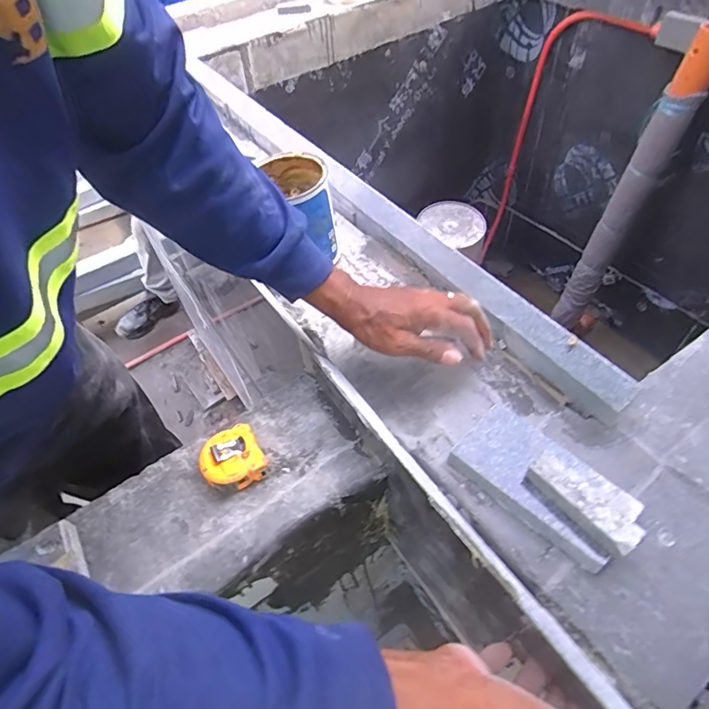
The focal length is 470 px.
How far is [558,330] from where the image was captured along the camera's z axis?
0.485 meters

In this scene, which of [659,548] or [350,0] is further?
[350,0]

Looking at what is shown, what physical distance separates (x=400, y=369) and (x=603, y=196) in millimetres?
1504

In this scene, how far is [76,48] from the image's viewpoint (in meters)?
0.278

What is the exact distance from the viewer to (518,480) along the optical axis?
0.427 meters

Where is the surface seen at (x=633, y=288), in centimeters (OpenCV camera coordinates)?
(104.2, -24.6, 177.3)

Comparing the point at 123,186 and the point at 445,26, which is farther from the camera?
the point at 445,26

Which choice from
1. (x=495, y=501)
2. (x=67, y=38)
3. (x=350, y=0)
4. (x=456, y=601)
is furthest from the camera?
(x=350, y=0)

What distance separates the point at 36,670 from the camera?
0.224m

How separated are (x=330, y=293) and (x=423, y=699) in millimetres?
324

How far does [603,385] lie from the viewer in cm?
45.6

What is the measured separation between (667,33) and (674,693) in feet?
4.898

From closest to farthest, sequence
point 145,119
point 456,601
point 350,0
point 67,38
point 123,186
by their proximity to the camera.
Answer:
1. point 67,38
2. point 145,119
3. point 123,186
4. point 456,601
5. point 350,0

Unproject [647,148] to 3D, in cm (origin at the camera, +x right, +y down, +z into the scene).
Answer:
(82.0, -57.7, 132.8)

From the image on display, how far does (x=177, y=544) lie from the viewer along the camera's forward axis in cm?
43.3

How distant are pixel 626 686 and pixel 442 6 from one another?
1.674 m

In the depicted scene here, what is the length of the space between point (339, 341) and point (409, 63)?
130.4cm

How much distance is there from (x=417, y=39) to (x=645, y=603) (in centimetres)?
156.5

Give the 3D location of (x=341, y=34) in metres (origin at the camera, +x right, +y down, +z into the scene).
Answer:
(-0.036, -0.877, 1.299)

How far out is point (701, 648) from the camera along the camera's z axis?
0.356 m

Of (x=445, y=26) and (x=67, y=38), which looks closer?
(x=67, y=38)

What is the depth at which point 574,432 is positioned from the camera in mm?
473

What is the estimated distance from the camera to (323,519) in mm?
454
